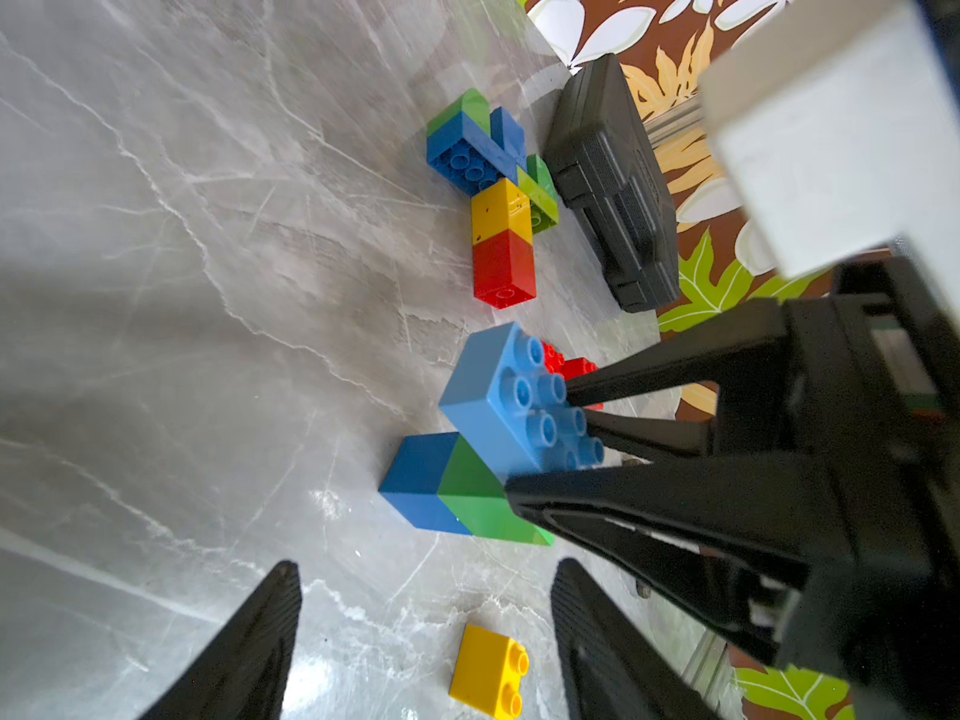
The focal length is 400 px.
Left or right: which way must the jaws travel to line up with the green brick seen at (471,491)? Right
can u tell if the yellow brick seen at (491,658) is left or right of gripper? Right
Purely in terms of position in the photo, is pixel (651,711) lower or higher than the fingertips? Lower
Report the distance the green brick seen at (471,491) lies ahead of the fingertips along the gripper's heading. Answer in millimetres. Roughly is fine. 57 mm
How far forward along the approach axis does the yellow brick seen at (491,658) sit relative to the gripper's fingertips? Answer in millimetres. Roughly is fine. 55 mm
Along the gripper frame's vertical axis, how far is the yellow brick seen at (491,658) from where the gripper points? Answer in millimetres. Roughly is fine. 131 mm down
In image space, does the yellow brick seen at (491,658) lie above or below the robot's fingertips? Below
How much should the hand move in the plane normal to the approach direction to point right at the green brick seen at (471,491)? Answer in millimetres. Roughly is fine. 18 mm right, then 28 mm down
